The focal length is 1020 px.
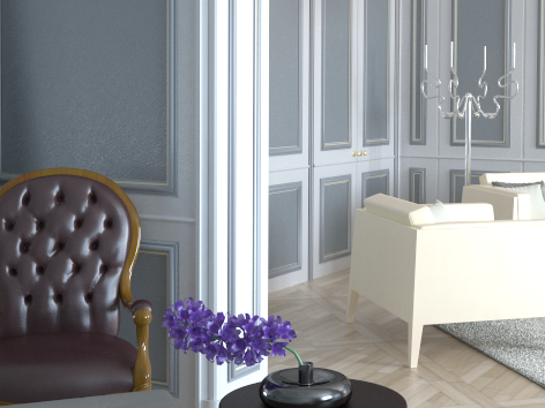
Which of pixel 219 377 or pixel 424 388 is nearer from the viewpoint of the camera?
pixel 219 377

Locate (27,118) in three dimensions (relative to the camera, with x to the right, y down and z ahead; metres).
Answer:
(-0.87, -0.31, 3.70)

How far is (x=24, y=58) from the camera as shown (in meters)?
3.68

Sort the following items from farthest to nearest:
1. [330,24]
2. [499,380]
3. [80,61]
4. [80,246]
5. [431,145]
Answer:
[431,145] > [330,24] > [499,380] > [80,61] > [80,246]

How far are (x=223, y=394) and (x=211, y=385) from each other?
60 mm

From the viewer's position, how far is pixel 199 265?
11.0 feet

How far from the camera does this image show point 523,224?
4162 mm

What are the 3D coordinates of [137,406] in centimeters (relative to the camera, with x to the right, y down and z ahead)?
(-30, 45, 237)

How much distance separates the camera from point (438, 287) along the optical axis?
13.3 ft

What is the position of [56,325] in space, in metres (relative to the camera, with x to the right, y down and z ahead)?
(-0.67, 0.37, 3.27)

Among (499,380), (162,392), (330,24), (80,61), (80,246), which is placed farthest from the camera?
(330,24)

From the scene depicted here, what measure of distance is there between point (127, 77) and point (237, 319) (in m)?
1.37

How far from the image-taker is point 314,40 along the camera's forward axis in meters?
5.85

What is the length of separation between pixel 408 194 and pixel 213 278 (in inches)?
148

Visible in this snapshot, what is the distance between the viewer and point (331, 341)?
449 centimetres

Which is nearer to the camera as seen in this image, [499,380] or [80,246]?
[80,246]

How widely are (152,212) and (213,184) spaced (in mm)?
254

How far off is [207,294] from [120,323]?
1.21 ft

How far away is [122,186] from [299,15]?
2510mm

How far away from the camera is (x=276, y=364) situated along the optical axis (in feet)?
13.5

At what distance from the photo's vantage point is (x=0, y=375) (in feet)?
9.54

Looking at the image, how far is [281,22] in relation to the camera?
5.53 metres

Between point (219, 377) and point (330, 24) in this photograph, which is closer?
point (219, 377)
